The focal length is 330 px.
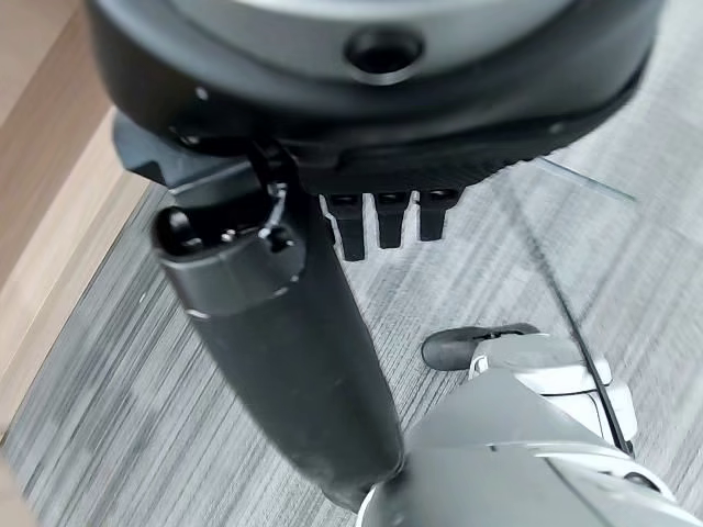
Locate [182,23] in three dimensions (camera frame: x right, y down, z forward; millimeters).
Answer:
(-19, -29, 38)

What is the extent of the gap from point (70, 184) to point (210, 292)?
72.7cm

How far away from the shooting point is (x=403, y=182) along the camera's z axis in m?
0.07

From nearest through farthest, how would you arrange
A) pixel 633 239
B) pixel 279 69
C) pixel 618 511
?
1. pixel 279 69
2. pixel 618 511
3. pixel 633 239

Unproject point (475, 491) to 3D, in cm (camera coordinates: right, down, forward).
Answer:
(4.6, 8.0, 12.3)

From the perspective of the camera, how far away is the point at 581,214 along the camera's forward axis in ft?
1.79

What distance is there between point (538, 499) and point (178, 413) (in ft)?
2.04

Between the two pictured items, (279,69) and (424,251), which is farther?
(424,251)

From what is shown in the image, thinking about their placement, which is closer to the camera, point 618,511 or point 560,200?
point 618,511

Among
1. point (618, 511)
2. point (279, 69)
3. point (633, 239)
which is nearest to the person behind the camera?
point (279, 69)

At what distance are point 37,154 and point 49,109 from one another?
8.7 centimetres

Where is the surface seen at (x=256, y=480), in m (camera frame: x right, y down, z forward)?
(-0.159, 0.345, 0.558)

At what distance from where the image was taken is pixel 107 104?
0.59 m

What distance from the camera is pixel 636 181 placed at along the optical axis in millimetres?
538

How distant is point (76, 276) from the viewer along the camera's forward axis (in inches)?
24.03

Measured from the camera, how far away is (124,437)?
0.59 meters

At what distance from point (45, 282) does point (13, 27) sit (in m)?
0.44

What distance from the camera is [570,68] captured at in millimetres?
46

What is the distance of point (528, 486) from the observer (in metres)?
0.12

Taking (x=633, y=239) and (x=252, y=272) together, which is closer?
(x=252, y=272)

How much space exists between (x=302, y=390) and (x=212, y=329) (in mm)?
25

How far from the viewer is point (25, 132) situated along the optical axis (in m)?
0.61

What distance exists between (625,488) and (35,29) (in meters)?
0.95
